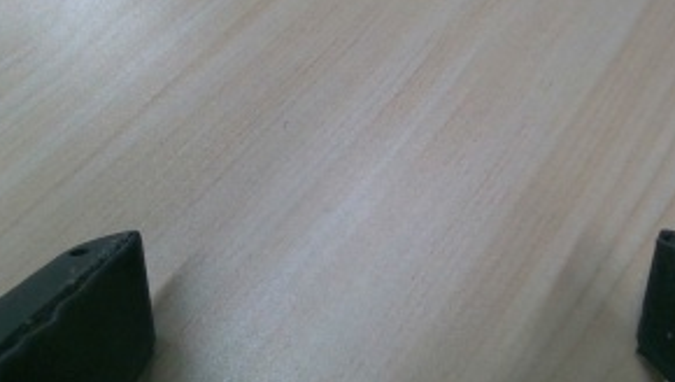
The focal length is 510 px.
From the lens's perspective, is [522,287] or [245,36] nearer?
[522,287]

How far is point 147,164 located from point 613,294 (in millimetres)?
106

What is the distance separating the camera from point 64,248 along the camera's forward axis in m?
0.108

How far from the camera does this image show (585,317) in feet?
0.327

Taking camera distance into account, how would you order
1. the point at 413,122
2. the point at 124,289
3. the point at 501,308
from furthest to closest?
the point at 413,122
the point at 501,308
the point at 124,289

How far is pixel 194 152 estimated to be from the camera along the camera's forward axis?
120 millimetres

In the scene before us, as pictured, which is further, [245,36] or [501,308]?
[245,36]

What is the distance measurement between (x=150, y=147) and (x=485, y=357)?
0.289 ft

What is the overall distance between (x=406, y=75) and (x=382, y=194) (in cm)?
3.5

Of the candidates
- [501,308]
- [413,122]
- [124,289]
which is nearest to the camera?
[124,289]

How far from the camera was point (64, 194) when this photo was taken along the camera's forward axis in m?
0.115

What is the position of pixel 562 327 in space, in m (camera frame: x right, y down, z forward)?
(0.045, 0.027, 0.099)

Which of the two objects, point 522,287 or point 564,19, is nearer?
point 522,287

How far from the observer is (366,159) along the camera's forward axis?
11.8 cm

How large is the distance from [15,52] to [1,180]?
1.54 inches

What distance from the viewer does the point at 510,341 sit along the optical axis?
0.098 m

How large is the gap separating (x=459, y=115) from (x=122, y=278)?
84mm

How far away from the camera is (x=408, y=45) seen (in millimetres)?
135

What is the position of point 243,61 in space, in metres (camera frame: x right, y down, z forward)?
(-0.024, -0.033, 0.133)

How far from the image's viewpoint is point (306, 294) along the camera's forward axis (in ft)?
0.339

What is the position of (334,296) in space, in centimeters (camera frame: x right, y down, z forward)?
(-0.1, 2.2, 10.3)

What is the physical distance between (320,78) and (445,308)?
0.065 metres

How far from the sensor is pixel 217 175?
11.7 centimetres
